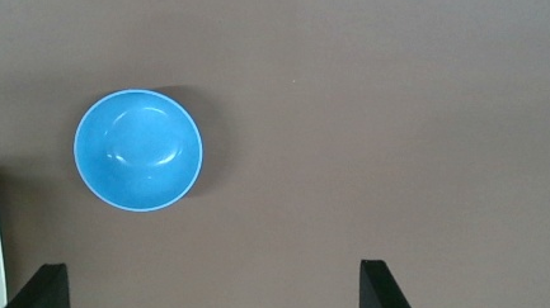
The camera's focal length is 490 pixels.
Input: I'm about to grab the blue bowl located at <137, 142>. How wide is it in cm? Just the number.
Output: 13.5
